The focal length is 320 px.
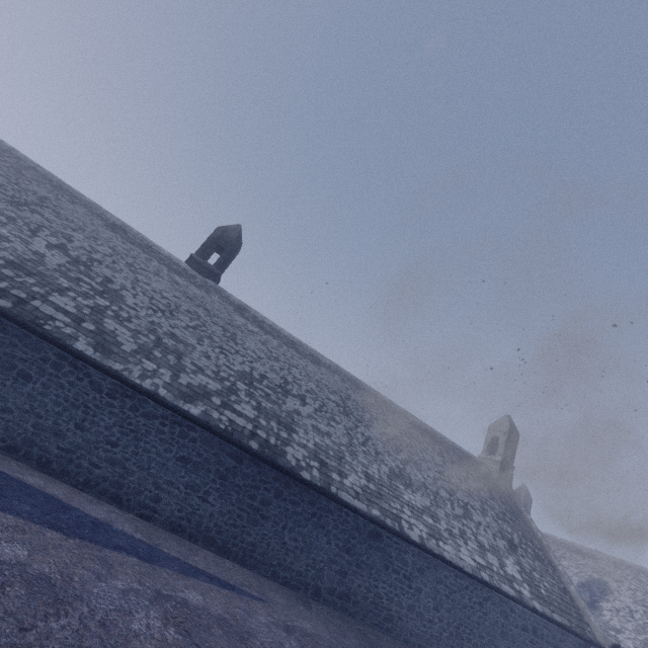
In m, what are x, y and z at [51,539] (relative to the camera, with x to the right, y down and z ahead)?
(-4.90, 3.86, 5.82)

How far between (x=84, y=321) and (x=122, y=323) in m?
1.11

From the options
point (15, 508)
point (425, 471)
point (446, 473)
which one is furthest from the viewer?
point (446, 473)

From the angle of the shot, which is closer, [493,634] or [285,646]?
[285,646]

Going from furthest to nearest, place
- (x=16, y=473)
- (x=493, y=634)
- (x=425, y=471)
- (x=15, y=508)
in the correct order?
1. (x=425, y=471)
2. (x=493, y=634)
3. (x=16, y=473)
4. (x=15, y=508)

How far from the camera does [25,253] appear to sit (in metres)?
10.6

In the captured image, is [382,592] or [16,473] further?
[382,592]

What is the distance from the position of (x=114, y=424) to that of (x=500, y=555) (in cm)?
1647

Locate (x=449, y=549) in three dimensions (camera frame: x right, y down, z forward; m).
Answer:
(4.81, 8.66, 12.46)

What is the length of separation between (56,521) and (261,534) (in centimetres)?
547

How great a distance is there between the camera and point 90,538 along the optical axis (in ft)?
21.5

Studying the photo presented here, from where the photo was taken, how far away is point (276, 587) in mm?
9406

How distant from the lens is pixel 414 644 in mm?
10953

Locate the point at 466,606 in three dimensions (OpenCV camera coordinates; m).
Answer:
(5.27, 10.48, 12.00)

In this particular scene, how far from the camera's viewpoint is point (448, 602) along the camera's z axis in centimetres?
1176

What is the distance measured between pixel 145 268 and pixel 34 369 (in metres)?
7.11

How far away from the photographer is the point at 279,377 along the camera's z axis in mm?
14578

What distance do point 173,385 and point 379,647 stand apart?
9.72 meters

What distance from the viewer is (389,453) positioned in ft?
49.7

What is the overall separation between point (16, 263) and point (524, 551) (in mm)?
24206

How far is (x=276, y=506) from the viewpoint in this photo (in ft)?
33.7

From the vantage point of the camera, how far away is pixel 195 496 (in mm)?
9469

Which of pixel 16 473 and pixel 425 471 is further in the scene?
pixel 425 471
